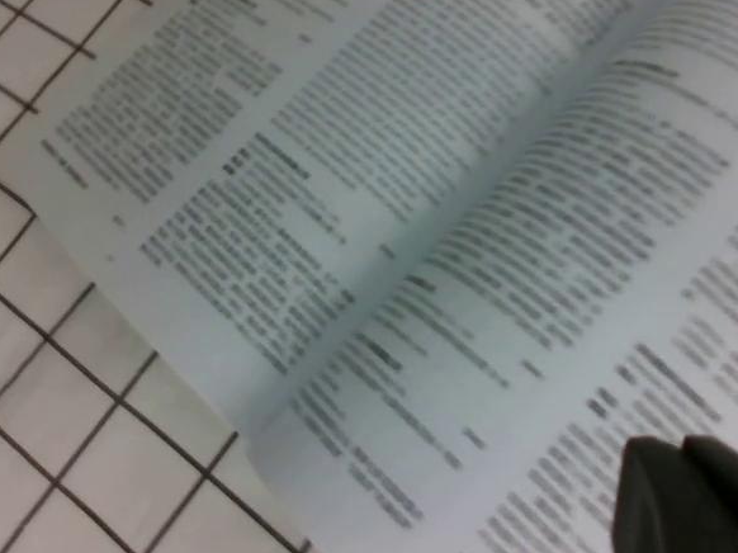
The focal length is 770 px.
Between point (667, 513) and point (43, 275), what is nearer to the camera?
point (667, 513)

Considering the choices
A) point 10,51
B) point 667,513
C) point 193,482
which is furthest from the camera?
point 10,51

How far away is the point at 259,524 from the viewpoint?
0.294 metres

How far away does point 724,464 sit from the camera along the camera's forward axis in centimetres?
10.3

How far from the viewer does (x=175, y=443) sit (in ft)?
1.000

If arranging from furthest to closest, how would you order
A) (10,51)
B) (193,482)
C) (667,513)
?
(10,51) > (193,482) > (667,513)

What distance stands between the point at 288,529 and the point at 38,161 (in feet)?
0.656

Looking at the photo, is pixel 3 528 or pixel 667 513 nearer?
pixel 667 513

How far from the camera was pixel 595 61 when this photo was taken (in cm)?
32.3

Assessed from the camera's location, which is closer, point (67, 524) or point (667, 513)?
point (667, 513)

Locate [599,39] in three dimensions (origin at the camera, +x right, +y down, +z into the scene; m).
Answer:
(0.096, -0.099, 0.326)

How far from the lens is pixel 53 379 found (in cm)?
32.3

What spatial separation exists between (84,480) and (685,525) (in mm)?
269

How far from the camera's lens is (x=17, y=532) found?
30.4 cm

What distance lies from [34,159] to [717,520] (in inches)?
13.26

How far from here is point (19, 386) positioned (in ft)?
1.066

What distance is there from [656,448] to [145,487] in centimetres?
23.7

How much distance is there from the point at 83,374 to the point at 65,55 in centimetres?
16.3

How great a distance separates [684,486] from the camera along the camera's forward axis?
97 mm

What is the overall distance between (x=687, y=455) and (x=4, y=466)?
28.8 cm

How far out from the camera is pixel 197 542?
0.289m

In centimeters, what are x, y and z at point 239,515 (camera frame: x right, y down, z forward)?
(-4.9, 9.0, 29.0)

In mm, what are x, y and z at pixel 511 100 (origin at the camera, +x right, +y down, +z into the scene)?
(60, -73, 323)
